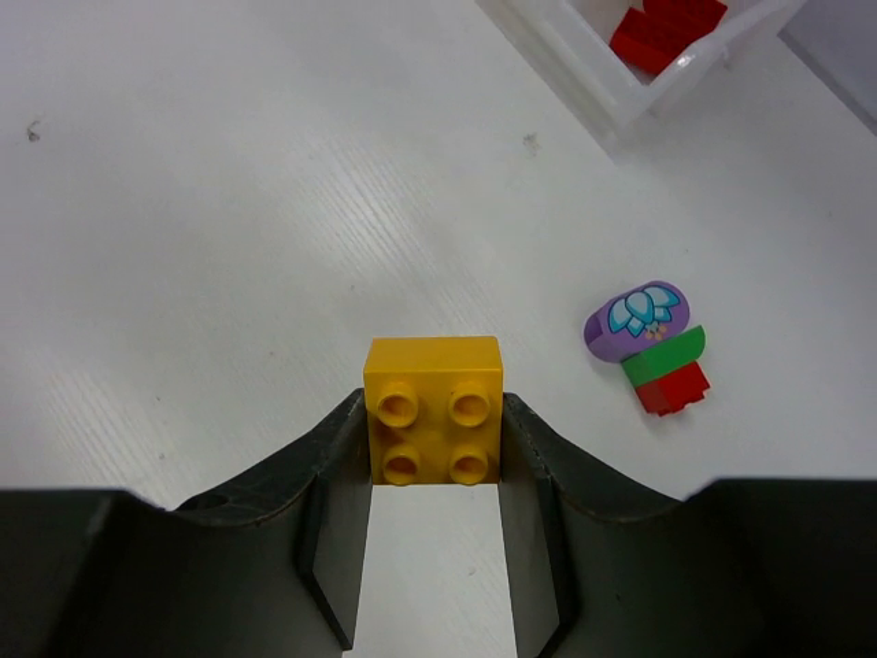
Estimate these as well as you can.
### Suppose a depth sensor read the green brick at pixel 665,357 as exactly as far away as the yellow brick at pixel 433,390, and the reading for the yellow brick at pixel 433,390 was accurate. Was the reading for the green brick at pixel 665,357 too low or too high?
too low

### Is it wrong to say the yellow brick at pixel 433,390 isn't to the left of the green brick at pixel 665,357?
yes

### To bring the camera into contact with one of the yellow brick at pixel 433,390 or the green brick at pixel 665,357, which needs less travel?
the yellow brick

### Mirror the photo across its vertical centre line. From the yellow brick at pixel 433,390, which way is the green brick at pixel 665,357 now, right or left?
left

